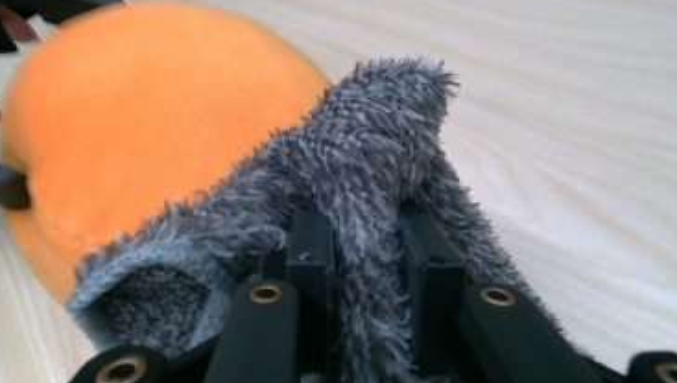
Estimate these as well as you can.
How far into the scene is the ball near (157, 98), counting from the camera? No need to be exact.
128 millimetres

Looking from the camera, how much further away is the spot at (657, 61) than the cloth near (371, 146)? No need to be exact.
126 millimetres

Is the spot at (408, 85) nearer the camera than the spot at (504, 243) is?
yes

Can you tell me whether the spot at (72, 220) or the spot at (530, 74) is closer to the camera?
the spot at (72, 220)

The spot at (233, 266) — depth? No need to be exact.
87 millimetres

